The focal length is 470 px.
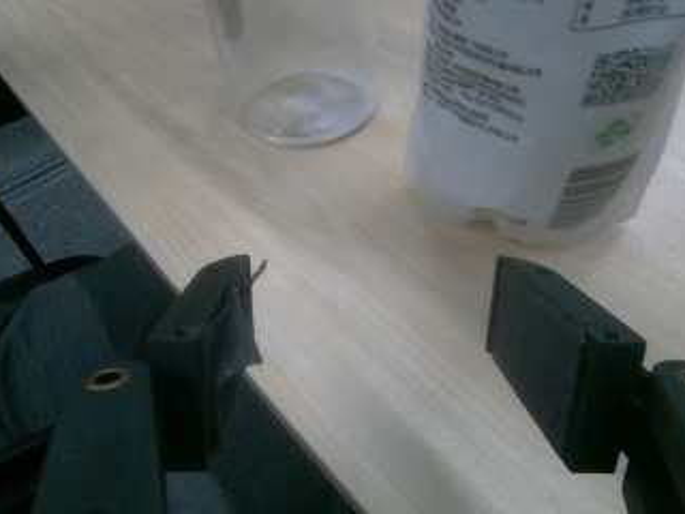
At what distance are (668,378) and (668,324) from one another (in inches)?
4.62

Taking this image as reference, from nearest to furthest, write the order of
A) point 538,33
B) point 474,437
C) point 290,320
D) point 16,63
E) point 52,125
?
point 538,33 → point 474,437 → point 290,320 → point 52,125 → point 16,63

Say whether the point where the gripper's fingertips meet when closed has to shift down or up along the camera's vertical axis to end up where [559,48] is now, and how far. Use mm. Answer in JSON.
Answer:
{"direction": "up", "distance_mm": 60}

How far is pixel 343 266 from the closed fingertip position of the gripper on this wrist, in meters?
0.07

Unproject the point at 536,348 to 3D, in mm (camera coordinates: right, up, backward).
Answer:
(35, -17, -86)

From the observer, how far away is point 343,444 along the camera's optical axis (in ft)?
0.47

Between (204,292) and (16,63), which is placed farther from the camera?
(16,63)

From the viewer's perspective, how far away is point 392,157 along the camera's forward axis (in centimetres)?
22.8

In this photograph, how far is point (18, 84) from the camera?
0.31 m

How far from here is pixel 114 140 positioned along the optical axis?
258 mm

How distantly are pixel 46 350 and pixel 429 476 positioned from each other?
27.1cm

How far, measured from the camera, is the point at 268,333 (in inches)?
6.71

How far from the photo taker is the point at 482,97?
144mm

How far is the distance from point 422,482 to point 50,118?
29.1cm

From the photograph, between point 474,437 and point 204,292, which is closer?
point 204,292

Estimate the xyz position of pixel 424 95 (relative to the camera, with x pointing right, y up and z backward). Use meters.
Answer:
(0.029, 0.057, -0.166)

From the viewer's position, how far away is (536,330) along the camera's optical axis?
0.283 ft

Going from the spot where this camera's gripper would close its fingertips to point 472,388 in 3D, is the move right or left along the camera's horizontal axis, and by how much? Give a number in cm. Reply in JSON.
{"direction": "right", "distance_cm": 3.6}

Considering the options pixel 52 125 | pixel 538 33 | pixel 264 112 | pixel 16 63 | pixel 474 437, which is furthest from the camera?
pixel 16 63

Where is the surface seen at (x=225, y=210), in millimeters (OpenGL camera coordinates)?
(-54, 21, -214)

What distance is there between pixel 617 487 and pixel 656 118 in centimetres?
10.8

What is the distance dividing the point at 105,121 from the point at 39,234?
988mm

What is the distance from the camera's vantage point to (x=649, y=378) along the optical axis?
0.07 meters

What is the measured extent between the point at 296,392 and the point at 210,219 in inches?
3.74

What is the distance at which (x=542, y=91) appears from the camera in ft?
0.42

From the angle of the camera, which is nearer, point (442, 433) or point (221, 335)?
point (221, 335)

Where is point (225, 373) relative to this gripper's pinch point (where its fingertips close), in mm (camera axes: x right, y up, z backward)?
(-25, -13, 36)
